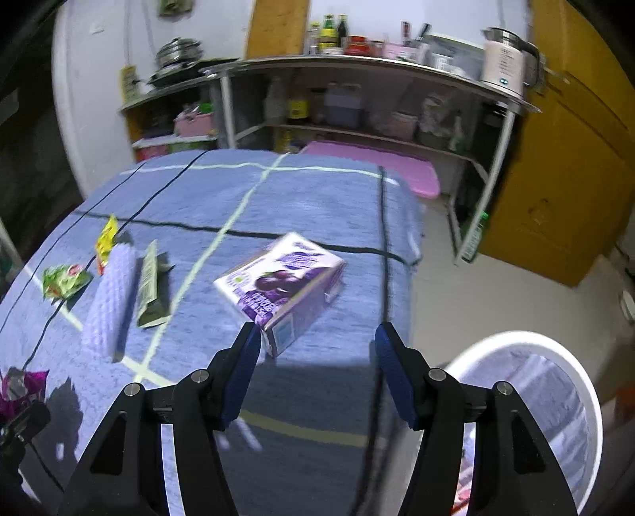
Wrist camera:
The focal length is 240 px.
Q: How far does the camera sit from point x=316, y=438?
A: Around 11.2 centimetres
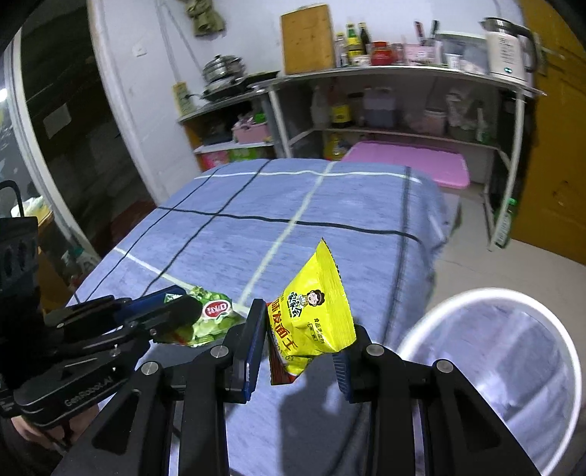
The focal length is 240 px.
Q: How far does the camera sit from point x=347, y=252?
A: Around 27.9 centimetres
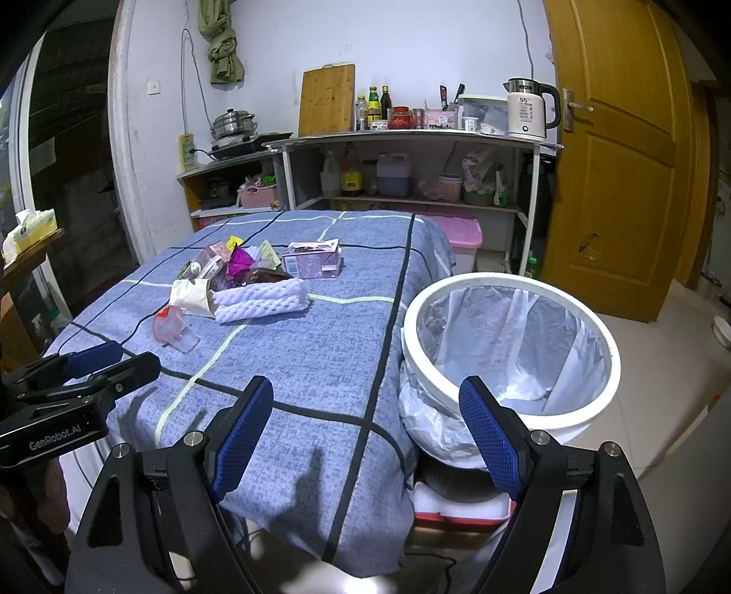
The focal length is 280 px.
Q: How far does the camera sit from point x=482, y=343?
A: Around 36.9 centimetres
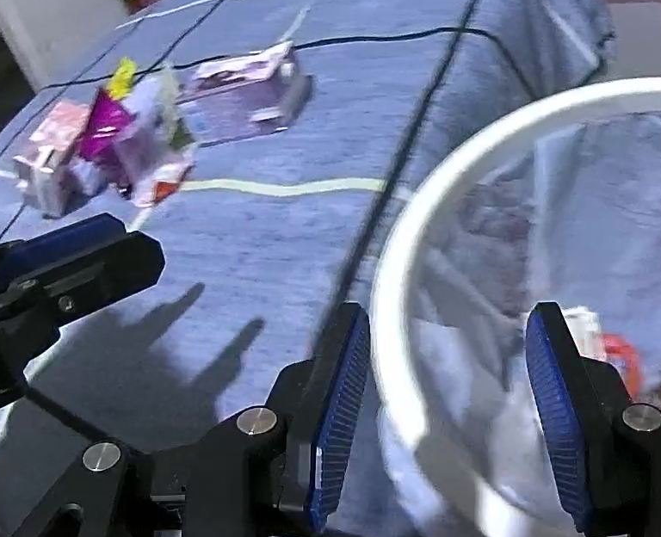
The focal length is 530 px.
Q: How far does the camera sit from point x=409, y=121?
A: Around 27.2 centimetres
